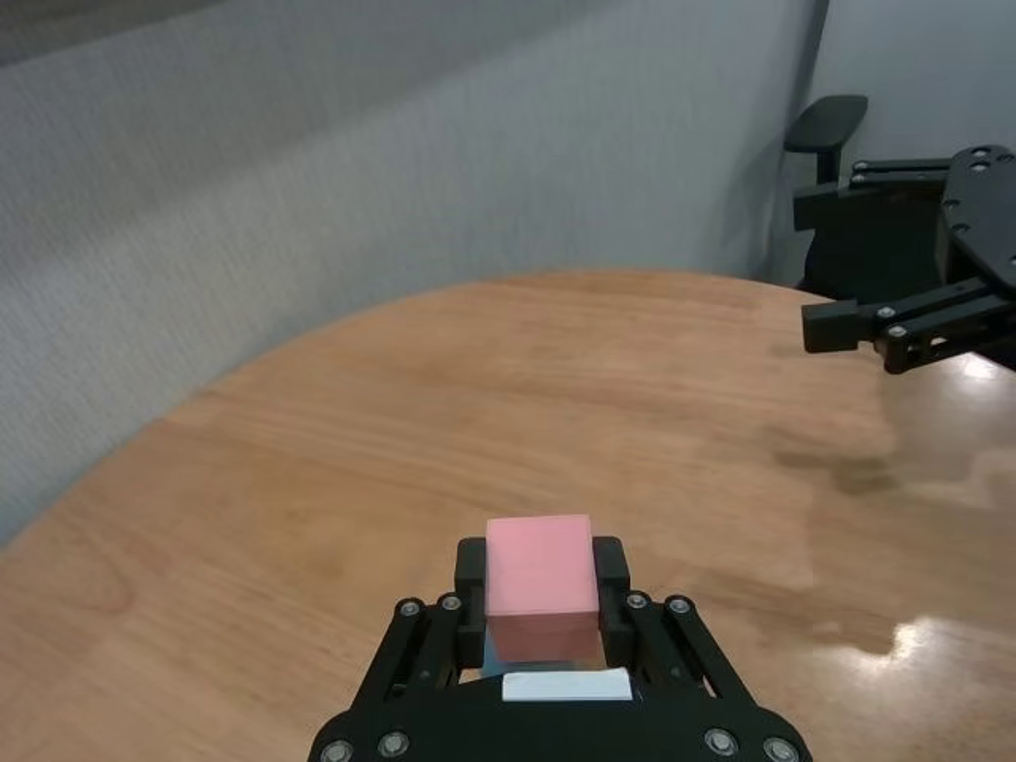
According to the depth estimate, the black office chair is 102.0 centimeters from the camera.
